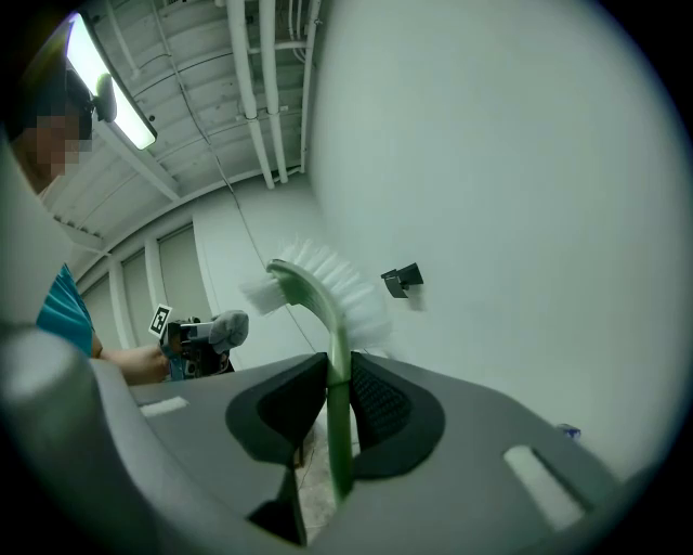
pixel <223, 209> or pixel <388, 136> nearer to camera pixel <388, 136>
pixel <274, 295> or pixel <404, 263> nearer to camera pixel <274, 295>
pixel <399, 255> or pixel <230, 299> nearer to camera pixel <399, 255>
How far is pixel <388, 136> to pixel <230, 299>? 1913mm
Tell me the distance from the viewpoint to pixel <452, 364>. 625mm
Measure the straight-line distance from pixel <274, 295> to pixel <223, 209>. 2247mm
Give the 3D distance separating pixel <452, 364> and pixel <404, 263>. 540mm
